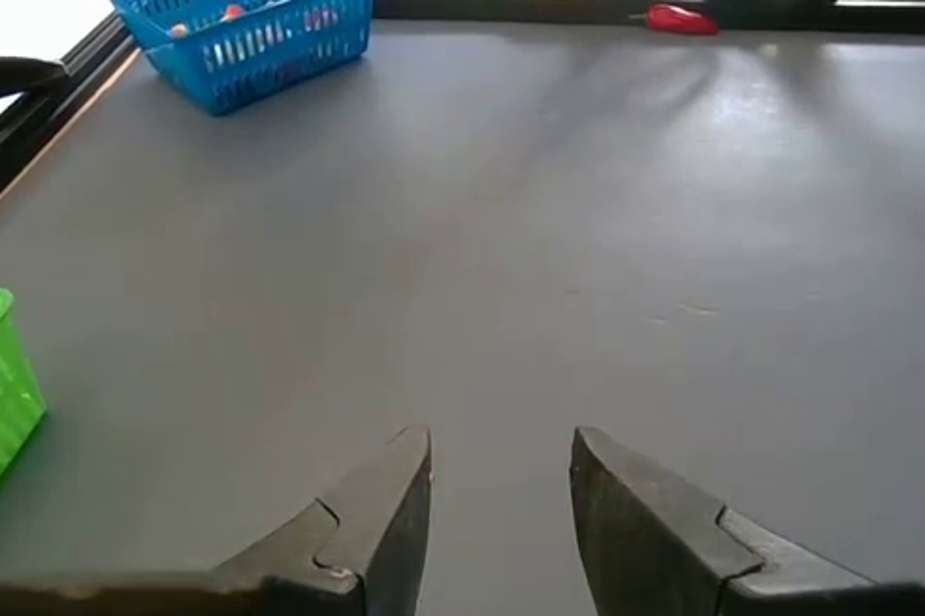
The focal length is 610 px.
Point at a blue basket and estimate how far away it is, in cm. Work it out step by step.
Position in the image: (242, 57)
Opposite edges: (147, 57), (357, 57)
Size in pixels = 357 - 147 = 210 px
Real size ≈ 13.7 cm
Depth = focal length × real size / size in pixels = 610 × 13.7 / 210 = 39.8 cm
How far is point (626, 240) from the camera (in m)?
0.31
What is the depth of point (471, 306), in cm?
28.0
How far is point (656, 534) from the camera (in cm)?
7.1
